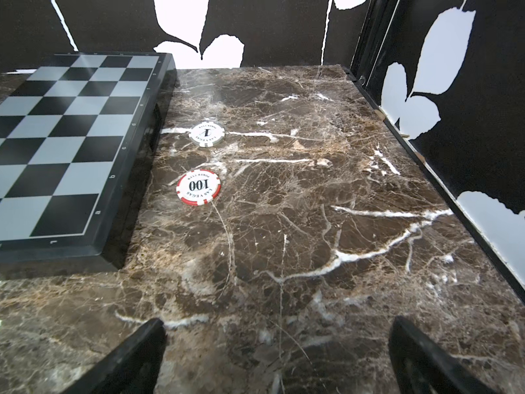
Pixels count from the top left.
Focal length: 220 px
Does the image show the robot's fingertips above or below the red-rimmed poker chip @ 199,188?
below

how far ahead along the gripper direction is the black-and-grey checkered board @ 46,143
119 mm

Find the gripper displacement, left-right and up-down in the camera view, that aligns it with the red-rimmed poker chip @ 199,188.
left by 70 mm, up by 7 mm

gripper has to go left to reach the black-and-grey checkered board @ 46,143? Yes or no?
yes

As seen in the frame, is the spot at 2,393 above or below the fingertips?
below

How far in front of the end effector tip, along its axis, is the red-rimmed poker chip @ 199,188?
124 mm

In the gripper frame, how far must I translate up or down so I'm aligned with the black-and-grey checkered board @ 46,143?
up by 46 mm

